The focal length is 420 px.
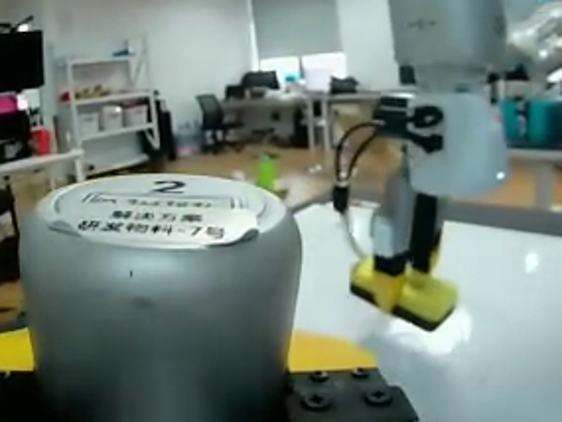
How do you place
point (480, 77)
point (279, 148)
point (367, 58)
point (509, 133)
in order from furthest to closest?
point (279, 148) > point (367, 58) > point (509, 133) > point (480, 77)

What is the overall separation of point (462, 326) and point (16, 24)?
600.1cm

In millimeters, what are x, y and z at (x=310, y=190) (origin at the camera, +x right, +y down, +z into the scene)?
(276, -185, 3883)

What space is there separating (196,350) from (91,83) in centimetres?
529.7

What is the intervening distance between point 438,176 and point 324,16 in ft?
18.685

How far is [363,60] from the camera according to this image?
17.294ft

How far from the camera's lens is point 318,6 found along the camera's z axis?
5.313m

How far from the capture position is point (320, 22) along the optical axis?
5389mm

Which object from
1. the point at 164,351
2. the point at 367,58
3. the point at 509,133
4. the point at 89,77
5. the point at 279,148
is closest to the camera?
the point at 164,351

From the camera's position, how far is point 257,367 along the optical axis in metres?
0.072

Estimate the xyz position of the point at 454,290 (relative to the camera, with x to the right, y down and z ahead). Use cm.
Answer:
(16.8, 7.8, 37.1)

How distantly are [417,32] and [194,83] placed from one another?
225.43 inches

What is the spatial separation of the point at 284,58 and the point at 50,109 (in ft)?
11.084

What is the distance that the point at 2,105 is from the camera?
6.583ft

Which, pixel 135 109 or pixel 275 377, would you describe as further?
pixel 135 109

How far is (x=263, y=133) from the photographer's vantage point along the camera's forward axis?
5.880m

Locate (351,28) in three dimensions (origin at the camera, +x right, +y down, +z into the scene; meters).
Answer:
(1.053, -2.366, 5.198)

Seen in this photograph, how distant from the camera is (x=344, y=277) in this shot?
572mm

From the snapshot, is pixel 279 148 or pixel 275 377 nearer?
pixel 275 377

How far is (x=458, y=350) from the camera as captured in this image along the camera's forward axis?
1.295 feet

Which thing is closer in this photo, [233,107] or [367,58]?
[367,58]

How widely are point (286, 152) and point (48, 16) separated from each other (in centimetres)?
351.4

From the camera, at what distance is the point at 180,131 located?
18.292 feet
